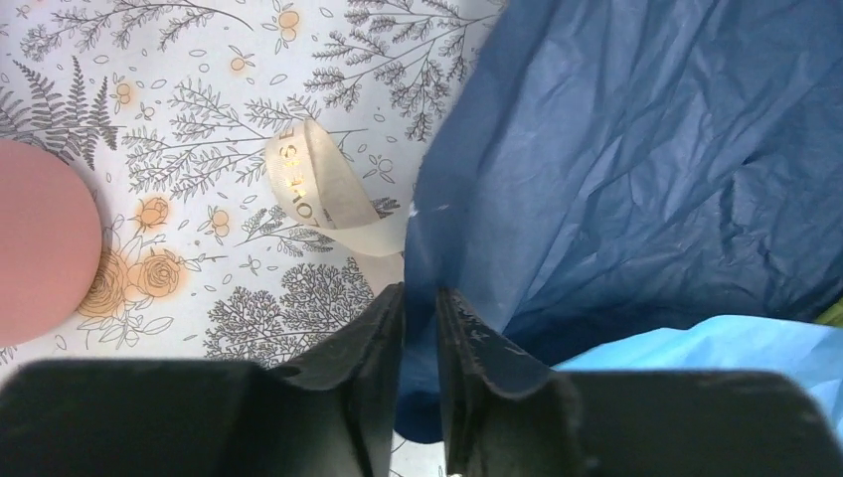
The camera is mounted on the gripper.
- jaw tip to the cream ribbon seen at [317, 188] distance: 13.1 cm
